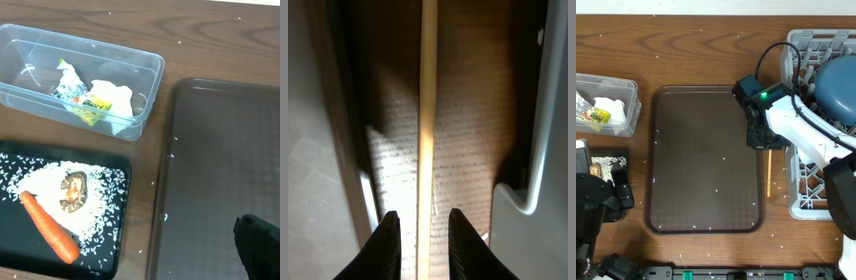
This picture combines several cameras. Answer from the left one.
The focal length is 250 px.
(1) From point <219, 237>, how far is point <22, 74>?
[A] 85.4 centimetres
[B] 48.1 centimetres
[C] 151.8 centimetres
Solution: B
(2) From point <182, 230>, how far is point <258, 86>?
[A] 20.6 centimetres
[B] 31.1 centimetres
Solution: B
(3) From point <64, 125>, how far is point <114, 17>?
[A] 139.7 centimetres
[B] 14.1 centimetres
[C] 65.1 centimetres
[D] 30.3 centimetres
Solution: D
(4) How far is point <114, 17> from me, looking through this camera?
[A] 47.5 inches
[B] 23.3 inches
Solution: B
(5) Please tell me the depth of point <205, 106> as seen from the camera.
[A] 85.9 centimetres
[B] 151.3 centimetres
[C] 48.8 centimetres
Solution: C
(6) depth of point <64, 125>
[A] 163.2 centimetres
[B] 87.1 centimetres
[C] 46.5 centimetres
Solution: C
